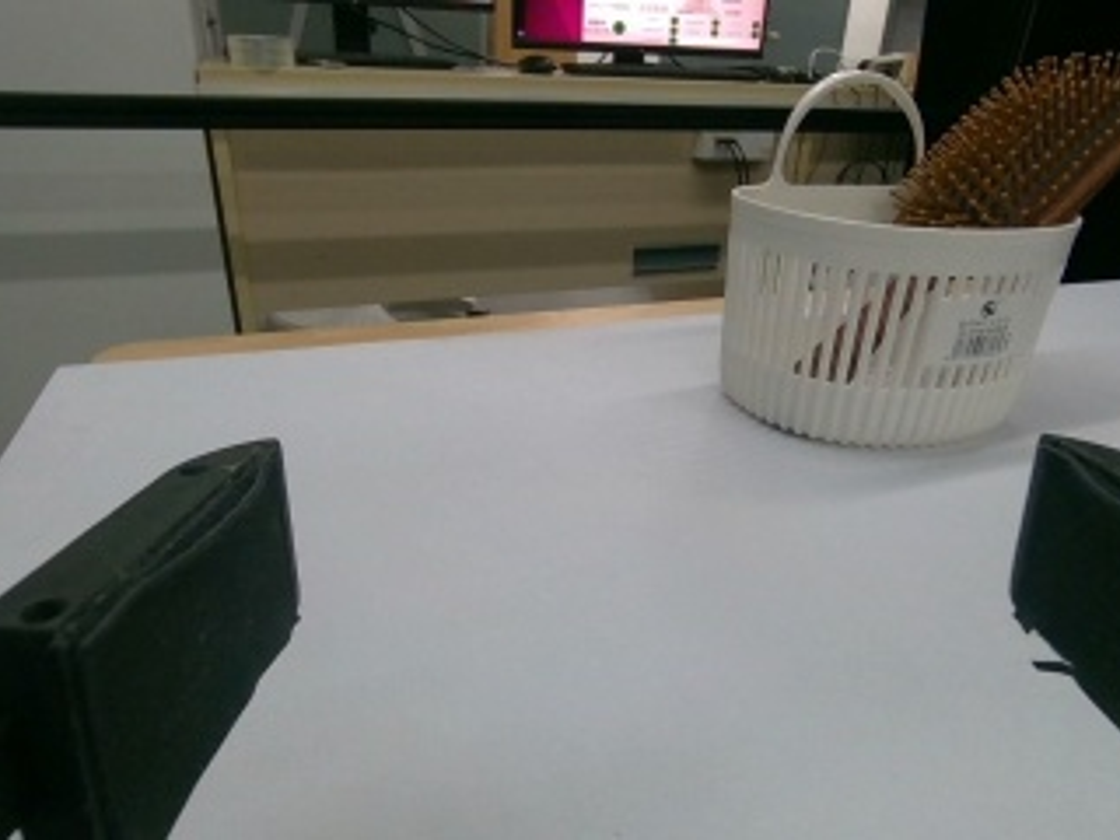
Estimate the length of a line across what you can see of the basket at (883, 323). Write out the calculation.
Real size ≈ 14.8 cm
Edge pixels: (732, 216), (1041, 328)
Apparent size = √((1041 − 732)² + (328 − 216)²) = 329 px
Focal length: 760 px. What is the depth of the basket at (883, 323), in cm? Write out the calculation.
Distance from the camera = focal length × real size ÷ apparent size = 760 × 14.8 ÷ 329 = 34.2 cm
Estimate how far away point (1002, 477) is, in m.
0.330
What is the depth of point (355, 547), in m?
0.268
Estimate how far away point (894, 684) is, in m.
0.217
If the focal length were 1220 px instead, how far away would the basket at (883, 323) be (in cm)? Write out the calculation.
Distance from the camera = focal length × real size ÷ apparent size = 1220 × 14.8 ÷ 329 = 54.9 cm
